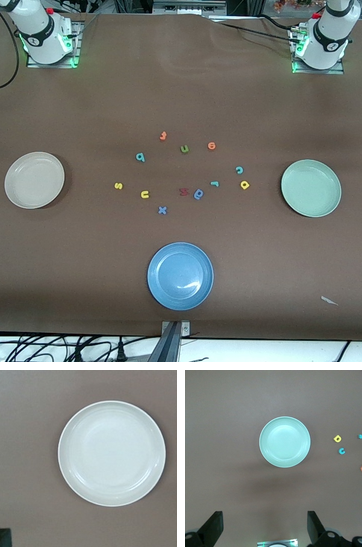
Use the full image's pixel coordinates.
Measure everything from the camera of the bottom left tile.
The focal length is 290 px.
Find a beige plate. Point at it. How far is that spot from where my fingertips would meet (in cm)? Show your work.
Where the fingertips would meet: at (99, 536), depth ≈ 16.4 cm
Beige plate: at (111, 454), depth ≈ 55.2 cm
Ahead = object depth − fingertip depth = 55.2 − 16.4 = 38.8 cm
Right of the fingertips ≈ -0.3 cm
Down from the fingertips ≈ -1.7 cm
Total distance = √(ahead² + right² + down²) = √(38.8² + (-0.3)² + (-1.7)²) = 38.8 cm
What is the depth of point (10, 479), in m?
0.570
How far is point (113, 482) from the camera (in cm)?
55.9
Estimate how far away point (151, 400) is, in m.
0.541
